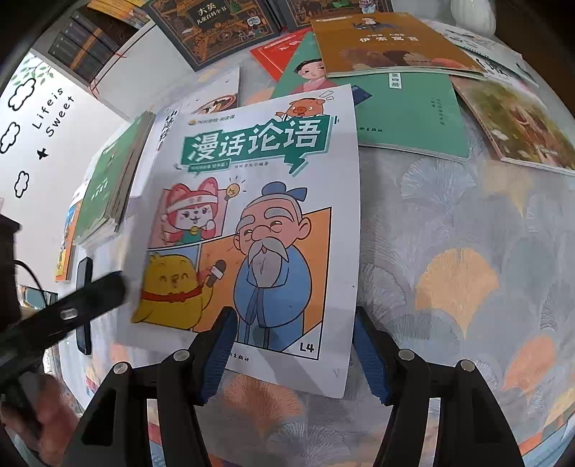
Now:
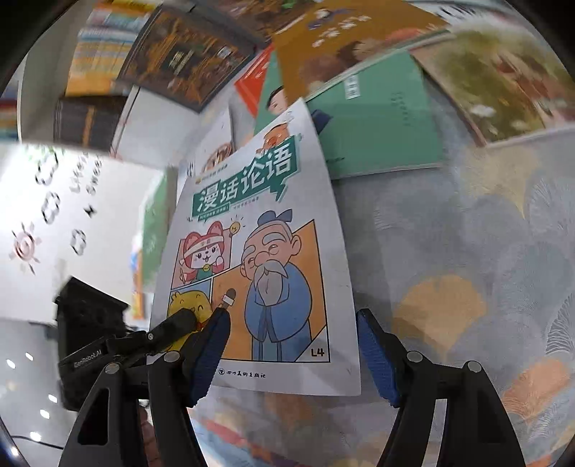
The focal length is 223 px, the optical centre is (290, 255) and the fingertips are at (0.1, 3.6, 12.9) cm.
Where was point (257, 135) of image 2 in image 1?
[281, 98]
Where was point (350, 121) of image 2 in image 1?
[389, 104]
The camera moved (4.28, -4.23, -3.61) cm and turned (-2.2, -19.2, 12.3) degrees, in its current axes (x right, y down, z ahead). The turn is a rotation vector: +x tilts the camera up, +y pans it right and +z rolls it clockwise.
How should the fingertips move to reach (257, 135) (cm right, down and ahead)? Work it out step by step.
Same point in image 1: (281, 98)
Lens distortion: too large to triangulate
Depth ≈ 18.7 cm
Right of the camera ≈ -3.1 cm
Down from the camera ≈ -11.4 cm
From the fingertips = (right, down, depth) − fingertips = (-3.1, -11.4, 18.7) − (0.1, 3.6, 12.9) = (-3.2, -15.0, 5.8) cm
Is that point where the fingertips would close? no
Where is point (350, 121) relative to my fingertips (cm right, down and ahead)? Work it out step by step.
Same point in image 1: (389, 104)
Lens distortion: too large to triangulate
Depth ≈ 12.6 cm
Right of the camera ≈ 4.0 cm
Down from the camera ≈ -9.0 cm
From the fingertips = (right, down, depth) − fingertips = (4.0, -9.0, 12.6) − (0.1, 3.6, 12.9) = (3.9, -12.6, -0.3) cm
Is that point where the fingertips would close? no
